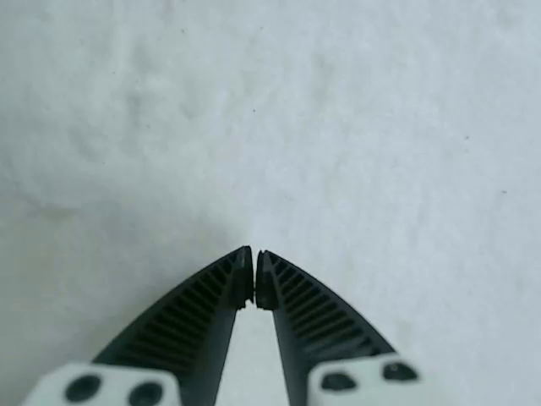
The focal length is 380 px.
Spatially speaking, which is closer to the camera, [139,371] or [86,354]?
[139,371]

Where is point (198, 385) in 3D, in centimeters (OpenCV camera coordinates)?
(-1.5, 4.2, 8.5)

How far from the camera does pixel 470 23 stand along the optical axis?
0.626ft

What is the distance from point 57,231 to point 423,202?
160 millimetres

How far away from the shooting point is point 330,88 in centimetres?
17.4

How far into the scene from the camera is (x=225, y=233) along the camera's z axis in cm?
16.3

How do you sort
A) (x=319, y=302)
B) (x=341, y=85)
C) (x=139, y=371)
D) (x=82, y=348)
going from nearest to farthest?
(x=139, y=371)
(x=319, y=302)
(x=82, y=348)
(x=341, y=85)

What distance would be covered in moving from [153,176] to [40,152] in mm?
42

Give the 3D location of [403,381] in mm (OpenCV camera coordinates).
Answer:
(28, 37, 78)

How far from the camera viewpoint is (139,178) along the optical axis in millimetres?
156

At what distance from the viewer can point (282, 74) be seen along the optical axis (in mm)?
170

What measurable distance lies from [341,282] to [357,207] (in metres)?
0.035

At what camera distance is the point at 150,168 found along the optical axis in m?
0.157

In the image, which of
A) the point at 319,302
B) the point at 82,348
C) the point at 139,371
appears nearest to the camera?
the point at 139,371

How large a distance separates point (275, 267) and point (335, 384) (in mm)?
44

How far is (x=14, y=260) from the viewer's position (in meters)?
0.143

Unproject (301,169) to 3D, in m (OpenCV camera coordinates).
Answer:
(0.016, -0.012, 0.171)

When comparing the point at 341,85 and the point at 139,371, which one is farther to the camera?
the point at 341,85

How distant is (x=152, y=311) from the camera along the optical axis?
9.8 cm

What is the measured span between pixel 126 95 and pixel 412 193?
0.134 metres

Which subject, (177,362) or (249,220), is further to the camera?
(249,220)

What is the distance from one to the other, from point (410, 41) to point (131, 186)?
14.4 cm

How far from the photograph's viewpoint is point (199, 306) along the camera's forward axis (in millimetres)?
102
